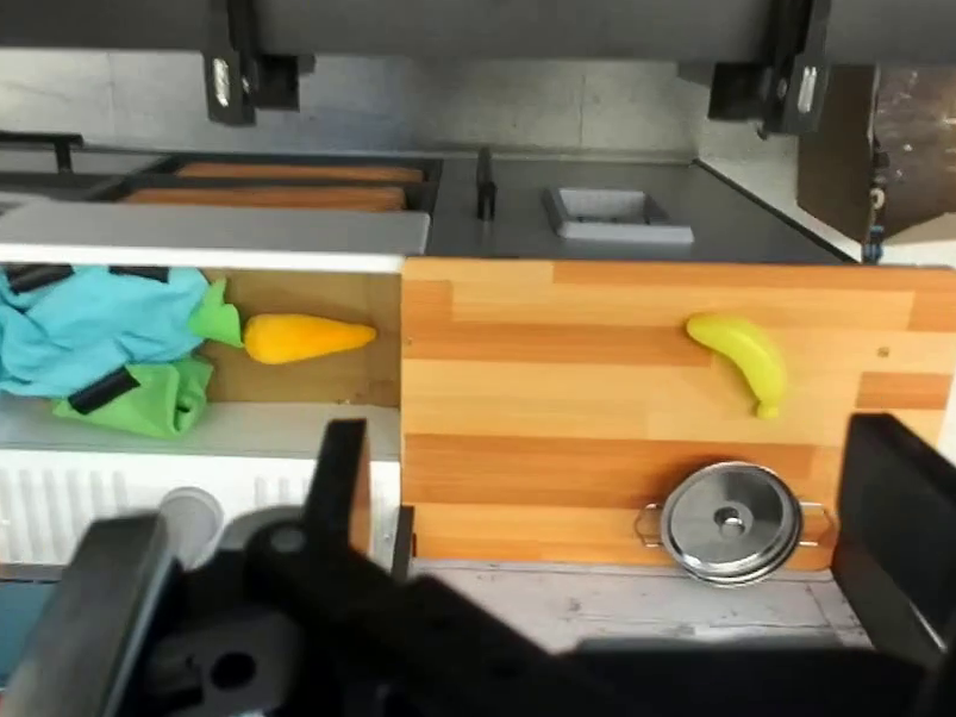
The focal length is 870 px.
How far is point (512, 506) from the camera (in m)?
0.690
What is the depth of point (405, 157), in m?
1.181
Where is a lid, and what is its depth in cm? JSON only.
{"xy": [729, 510], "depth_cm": 66.1}
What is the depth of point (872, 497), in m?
0.146
